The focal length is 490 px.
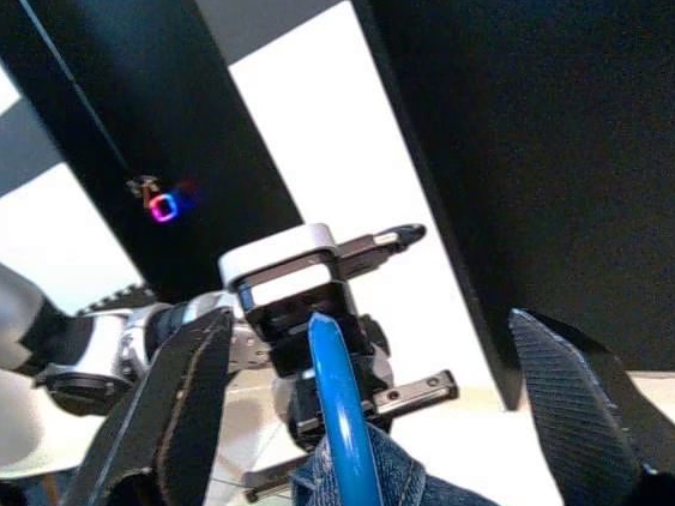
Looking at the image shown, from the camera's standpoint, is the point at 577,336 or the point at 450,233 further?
the point at 450,233

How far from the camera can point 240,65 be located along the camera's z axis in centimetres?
103.0

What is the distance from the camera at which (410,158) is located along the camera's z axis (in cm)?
92.3

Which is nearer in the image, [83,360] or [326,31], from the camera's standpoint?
[83,360]

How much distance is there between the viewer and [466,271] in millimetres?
939

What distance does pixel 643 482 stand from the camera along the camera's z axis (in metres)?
0.067

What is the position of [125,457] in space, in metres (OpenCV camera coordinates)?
(-0.030, 0.029, 0.068)

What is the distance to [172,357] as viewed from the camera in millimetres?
89

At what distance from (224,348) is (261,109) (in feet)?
3.355

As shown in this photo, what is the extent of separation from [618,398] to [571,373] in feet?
0.035

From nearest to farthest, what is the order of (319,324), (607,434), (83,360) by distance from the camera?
(607,434)
(319,324)
(83,360)

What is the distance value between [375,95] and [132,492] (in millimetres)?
927

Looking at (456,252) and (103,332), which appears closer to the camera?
(103,332)

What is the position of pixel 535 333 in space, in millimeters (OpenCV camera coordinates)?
(42, 17, 103)

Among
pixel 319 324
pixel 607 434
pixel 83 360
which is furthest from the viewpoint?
pixel 83 360

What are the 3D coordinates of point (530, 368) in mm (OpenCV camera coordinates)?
(42, 25, 104)

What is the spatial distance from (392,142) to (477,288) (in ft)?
1.085

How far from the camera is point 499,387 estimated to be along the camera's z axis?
1003 millimetres

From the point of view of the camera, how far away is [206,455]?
0.278 ft

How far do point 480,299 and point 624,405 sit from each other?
2.979 feet

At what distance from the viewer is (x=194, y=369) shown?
8.4cm

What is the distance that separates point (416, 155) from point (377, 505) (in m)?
0.874

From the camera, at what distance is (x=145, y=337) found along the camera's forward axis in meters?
0.368
